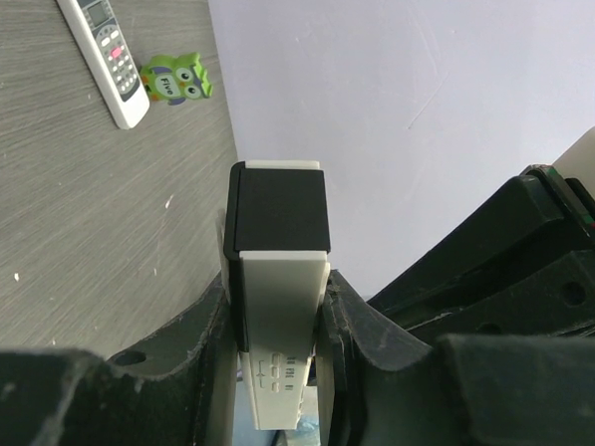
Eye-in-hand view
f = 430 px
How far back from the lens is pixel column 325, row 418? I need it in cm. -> 10.1 centimeters
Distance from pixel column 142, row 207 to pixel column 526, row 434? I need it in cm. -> 46.4 centimeters
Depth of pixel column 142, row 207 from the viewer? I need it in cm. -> 45.6 centimeters
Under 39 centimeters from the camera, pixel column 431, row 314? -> yep
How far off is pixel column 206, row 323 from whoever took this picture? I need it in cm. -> 8.9 centimeters
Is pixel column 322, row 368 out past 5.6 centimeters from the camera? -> yep
